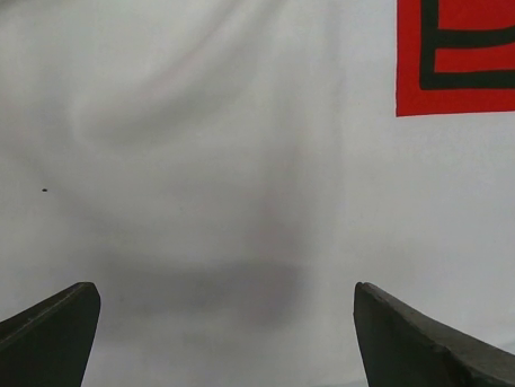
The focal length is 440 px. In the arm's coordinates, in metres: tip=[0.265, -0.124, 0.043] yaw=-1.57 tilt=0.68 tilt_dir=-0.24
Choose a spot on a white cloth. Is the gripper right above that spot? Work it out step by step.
White cloth: pixel (192, 95)
Spot straight below the gripper: (211, 264)
Gap right in the image ≈ -0.007 m
Gap up in the image ≈ 0.067 m
Image right, in the arm's axes = (cos(yaw), sin(yaw)) = (cos(-1.57), sin(-1.57)) = (0.001, -1.000)
Image up, in the arm's axes = (-sin(yaw), cos(yaw)) = (1.000, 0.001)
Move = gap right × image right + gap up × image up = -0.007 × (0.001, -1.000) + 0.067 × (1.000, 0.001) = (0.067, 0.007) m
Target = tip + move = (0.265, -0.124) + (0.067, 0.007) = (0.332, -0.117) m
Distance to move = √(0.067² + 0.007²) = 0.067 m
Lined up (within 0.02 m)? 0.067 ≥ 0.02, so no
